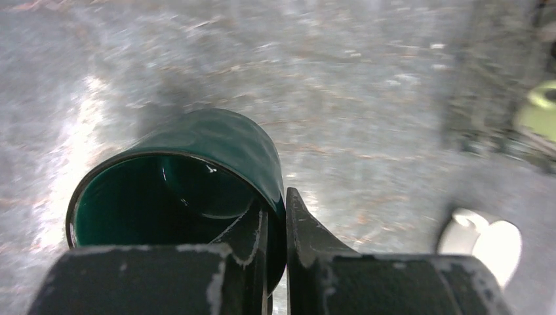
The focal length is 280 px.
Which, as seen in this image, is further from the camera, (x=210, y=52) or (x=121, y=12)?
(x=210, y=52)

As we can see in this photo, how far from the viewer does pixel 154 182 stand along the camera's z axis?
16.3 centimetres

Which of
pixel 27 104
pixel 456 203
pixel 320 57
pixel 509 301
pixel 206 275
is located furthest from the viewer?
pixel 509 301

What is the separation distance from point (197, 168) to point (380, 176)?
21.6 cm

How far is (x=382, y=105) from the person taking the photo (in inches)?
11.81

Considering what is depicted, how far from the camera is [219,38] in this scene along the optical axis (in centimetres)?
21.7

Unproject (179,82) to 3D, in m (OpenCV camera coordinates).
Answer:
(-0.076, -0.057, 0.210)

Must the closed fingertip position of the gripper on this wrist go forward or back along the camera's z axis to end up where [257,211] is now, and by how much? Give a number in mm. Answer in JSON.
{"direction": "back", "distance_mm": 43}

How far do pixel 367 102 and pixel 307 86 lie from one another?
0.240 feet

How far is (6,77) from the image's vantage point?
0.551 ft

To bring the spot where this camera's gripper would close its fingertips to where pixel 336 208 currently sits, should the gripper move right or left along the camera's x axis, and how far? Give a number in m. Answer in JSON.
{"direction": "right", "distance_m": 0.058}

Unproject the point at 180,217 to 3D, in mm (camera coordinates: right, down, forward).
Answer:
(-61, 35, 168)

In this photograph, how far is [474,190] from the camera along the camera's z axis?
40.4cm

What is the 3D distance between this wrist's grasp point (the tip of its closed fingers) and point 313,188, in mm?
135

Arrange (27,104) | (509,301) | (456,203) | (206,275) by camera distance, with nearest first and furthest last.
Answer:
1. (206,275)
2. (27,104)
3. (456,203)
4. (509,301)

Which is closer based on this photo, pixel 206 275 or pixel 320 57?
pixel 206 275

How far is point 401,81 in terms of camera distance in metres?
0.306

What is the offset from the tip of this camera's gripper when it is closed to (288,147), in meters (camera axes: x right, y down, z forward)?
(0.008, -0.028, 0.111)

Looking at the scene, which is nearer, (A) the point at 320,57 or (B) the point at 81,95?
(B) the point at 81,95

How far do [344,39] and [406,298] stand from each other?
0.890 ft

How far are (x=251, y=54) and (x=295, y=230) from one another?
0.589 ft

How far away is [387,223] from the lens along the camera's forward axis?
336 mm

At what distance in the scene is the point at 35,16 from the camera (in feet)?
0.554

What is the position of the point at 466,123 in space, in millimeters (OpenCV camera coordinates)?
(241, -46, 368)

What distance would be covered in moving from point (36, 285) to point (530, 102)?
56.6 cm

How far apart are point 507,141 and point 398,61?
0.421ft

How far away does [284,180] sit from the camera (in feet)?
0.866
